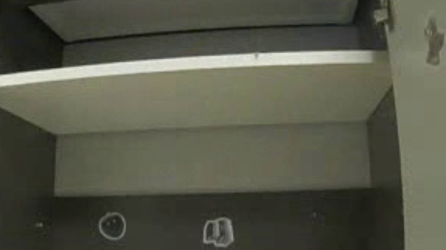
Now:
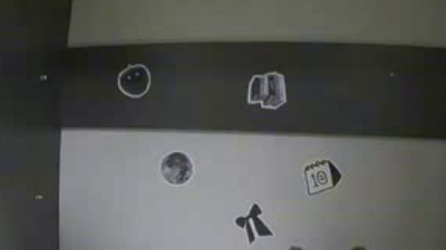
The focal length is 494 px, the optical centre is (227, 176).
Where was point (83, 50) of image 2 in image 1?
[68, 199]
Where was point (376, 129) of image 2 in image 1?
out of view
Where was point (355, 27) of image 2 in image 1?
[283, 177]
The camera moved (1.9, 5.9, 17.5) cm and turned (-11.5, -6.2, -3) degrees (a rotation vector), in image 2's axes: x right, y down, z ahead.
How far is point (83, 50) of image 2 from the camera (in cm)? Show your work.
Match in image 1: (68, 199)
Lens distortion: too large to triangulate
Estimated depth ≈ 60.9 cm
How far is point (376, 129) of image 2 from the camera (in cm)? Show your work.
Match in image 1: out of view, so can't triangulate
Estimated depth ≈ 54.1 cm
